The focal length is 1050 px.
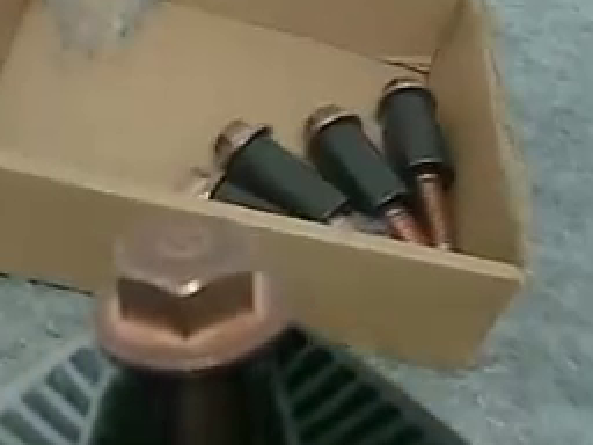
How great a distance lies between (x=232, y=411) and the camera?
0.379 feet

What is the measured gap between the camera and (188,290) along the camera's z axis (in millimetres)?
112

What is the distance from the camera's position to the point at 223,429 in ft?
0.381

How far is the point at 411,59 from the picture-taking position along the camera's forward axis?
41.1 centimetres

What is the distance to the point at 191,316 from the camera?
0.113 m

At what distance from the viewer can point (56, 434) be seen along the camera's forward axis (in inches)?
4.00

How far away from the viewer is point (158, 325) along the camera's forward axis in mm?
115

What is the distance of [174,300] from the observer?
0.112 metres

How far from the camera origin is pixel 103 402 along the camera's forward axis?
10.7cm

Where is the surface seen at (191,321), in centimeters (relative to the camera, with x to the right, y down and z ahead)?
(-1.1, 1.1, 11.4)

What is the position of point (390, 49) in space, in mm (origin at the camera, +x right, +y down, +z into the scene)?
(37, -68, 410)
